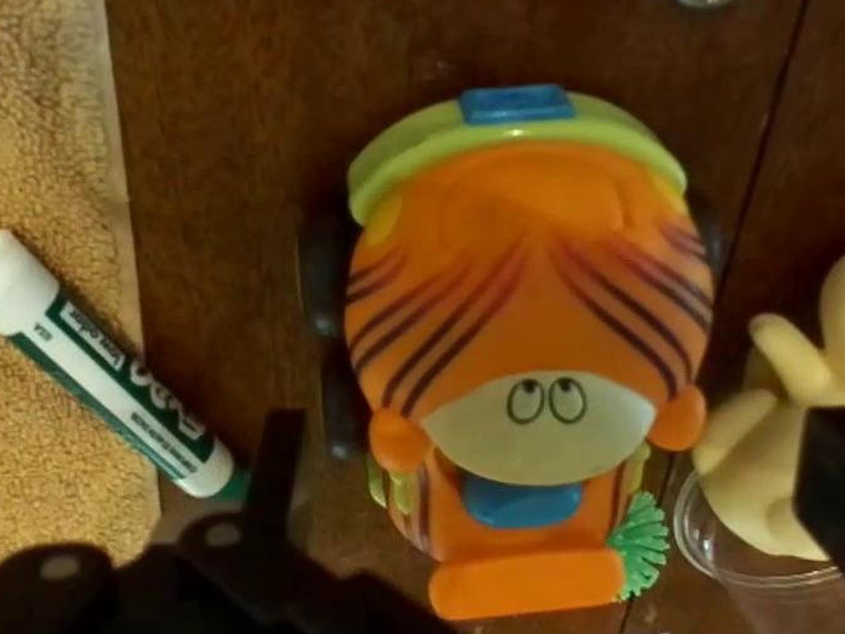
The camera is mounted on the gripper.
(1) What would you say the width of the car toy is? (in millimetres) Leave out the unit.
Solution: 71
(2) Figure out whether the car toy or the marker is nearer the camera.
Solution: car toy
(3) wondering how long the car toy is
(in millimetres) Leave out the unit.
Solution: 125
